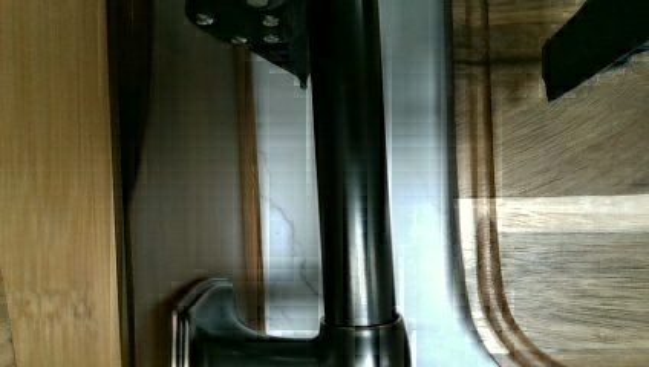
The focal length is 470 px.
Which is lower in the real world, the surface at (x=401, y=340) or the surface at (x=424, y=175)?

The surface at (x=424, y=175)

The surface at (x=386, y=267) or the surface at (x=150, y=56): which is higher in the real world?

The surface at (x=150, y=56)

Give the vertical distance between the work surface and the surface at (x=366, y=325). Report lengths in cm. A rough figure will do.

Approx. 8 cm

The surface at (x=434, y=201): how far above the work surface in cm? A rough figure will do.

Approx. 0 cm

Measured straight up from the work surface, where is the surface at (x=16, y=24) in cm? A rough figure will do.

Approx. 12 cm

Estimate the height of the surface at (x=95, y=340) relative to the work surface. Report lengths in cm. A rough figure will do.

Approx. 12 cm

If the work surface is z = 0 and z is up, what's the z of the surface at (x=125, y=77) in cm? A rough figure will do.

Approx. 12 cm

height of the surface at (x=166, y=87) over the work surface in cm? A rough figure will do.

Approx. 9 cm

